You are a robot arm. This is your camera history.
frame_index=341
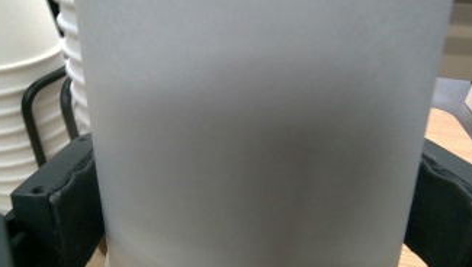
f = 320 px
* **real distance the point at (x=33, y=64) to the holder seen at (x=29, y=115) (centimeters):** 3
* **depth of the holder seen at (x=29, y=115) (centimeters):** 19
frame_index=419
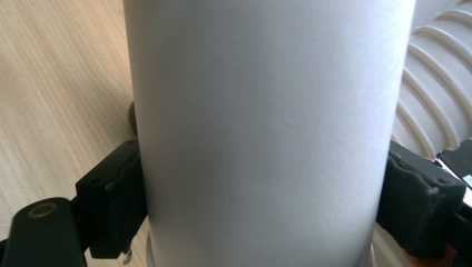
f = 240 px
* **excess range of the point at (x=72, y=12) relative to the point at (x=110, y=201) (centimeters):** 20
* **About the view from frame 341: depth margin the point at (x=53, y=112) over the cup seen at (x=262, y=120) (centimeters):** 17
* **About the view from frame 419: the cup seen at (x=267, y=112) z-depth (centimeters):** 5
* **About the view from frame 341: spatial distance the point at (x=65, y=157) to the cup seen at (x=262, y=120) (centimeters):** 5
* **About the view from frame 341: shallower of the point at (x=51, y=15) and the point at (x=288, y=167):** point at (x=288, y=167)
